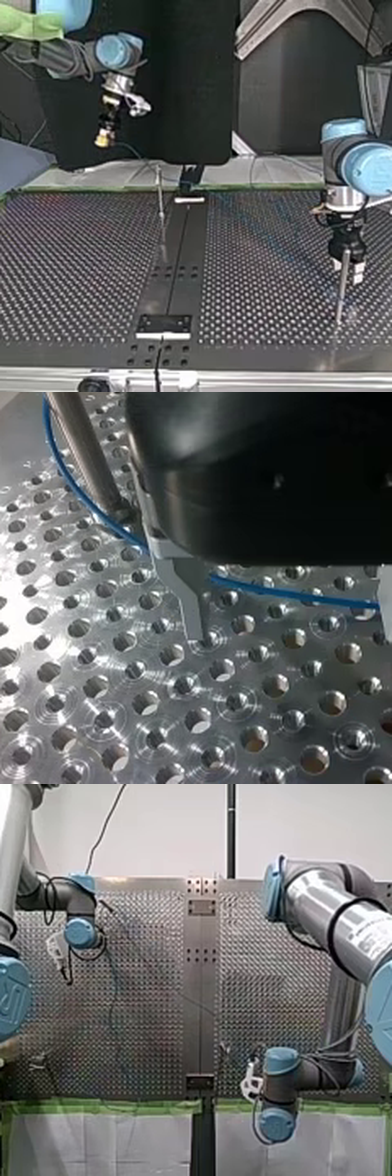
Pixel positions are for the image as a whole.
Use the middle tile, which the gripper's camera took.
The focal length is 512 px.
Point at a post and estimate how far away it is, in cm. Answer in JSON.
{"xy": [88, 456], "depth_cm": 20.1}
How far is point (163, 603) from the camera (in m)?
0.202
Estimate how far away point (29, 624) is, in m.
0.202
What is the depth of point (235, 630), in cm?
19.1
